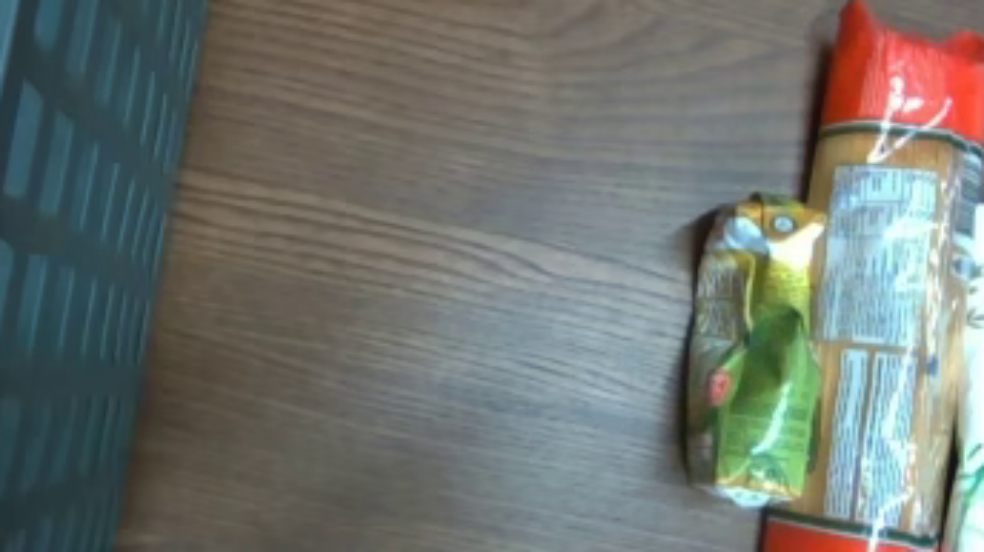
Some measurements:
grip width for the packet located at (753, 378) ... 5.2 centimetres
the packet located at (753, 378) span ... 12.9 centimetres
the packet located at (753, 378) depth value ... 38.7 centimetres
